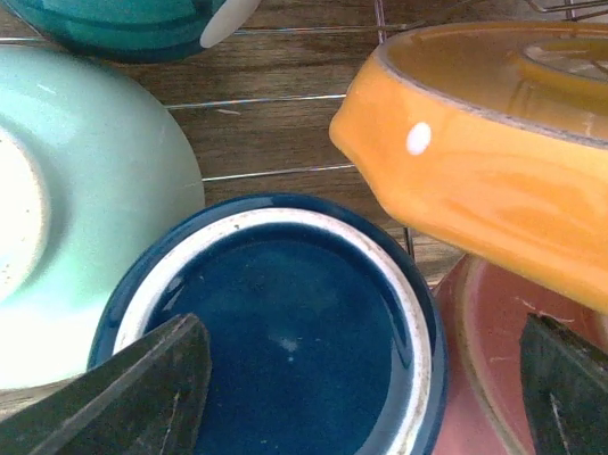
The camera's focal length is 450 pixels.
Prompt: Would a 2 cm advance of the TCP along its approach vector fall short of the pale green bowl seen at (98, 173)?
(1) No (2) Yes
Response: 2

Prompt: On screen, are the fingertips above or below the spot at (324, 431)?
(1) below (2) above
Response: 2

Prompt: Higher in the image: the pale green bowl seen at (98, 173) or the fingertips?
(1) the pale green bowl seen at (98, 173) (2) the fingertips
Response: 1

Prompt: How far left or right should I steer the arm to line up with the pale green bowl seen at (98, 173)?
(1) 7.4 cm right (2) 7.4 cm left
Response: 2

